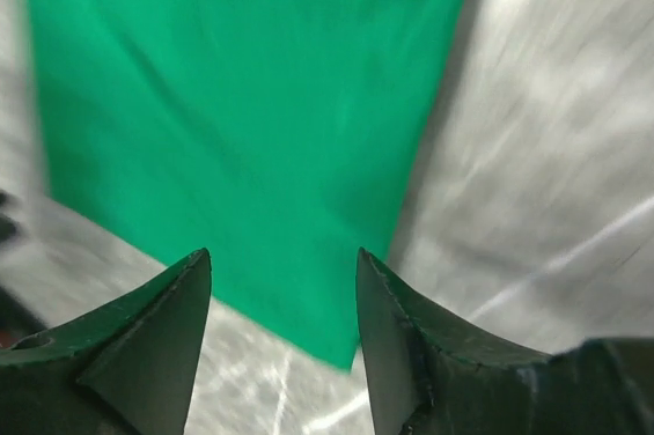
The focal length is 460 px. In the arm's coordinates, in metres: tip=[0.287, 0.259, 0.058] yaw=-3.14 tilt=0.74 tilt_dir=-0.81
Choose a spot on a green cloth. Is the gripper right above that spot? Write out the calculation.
Green cloth: at (235, 86)
Where the gripper would land: (347, 216)
Error right in the picture ≈ -0.055 m
Error up in the picture ≈ 0.049 m
Picture right, in the arm's axes = (cos(yaw), sin(yaw)) = (cos(-3.14), sin(-3.14)) = (-1.000, -0.002)
Picture up, in the arm's axes = (-sin(yaw), cos(yaw)) = (0.002, -1.000)
Move = error right · picture right + error up · picture up = -0.055 · (-1.000, -0.002) + 0.049 · (0.002, -1.000) = (0.055, -0.049) m
Target = tip + move = (0.287, 0.259) + (0.055, -0.049) = (0.342, 0.210) m
Length of the move = √(0.055² + (-0.049)²) = 0.074 m
Lined up (within 0.02 m)? 0.074 ≥ 0.02, so no
